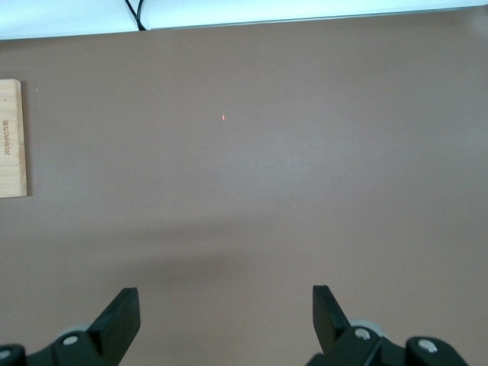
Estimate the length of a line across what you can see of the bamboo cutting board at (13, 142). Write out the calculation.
True size ≈ 23.9 cm
Endpoints: (13, 79), (13, 196)
Size in the image = 196 − 79 = 117 px
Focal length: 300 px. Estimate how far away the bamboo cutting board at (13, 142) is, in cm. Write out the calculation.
Depth = focal length × true size / size in the image = 300 × 23.9 / 117 = 61.3 cm
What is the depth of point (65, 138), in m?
0.612
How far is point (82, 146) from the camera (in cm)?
61.2
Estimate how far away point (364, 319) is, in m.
0.611
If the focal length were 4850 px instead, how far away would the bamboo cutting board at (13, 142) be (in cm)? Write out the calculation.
Depth = focal length × true size / size in the image = 4850 × 23.9 / 117 = 990.7 cm
